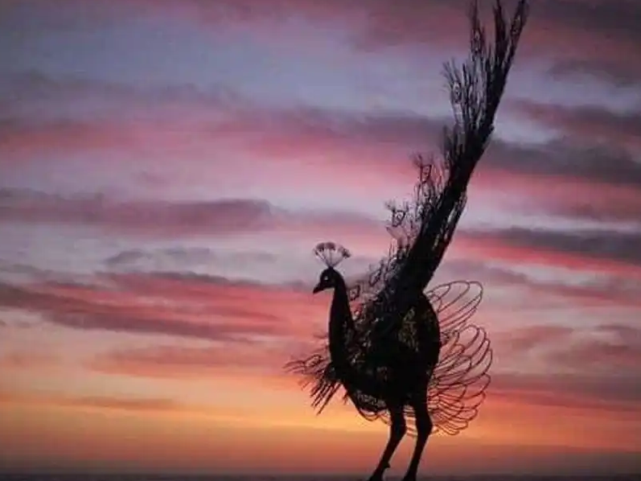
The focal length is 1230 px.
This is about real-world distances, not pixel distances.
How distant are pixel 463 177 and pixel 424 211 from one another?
1.05ft

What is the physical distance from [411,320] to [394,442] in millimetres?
713

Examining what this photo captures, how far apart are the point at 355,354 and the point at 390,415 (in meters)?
0.41

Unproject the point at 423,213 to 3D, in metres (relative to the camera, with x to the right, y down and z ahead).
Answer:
(0.61, -0.16, 7.26)

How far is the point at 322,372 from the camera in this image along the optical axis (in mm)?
7384

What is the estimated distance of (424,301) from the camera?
7.18m

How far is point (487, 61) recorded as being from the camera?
706 cm

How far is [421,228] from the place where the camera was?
720cm

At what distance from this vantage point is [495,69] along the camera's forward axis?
7.06 m

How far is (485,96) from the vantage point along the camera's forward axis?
7.11m

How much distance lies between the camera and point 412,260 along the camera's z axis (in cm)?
713

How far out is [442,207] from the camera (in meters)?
7.14

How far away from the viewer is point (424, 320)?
7.14 meters

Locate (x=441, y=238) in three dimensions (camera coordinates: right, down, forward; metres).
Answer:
(0.71, -0.01, 7.17)

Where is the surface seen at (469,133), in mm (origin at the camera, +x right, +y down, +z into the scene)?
(866, -624, 7126)
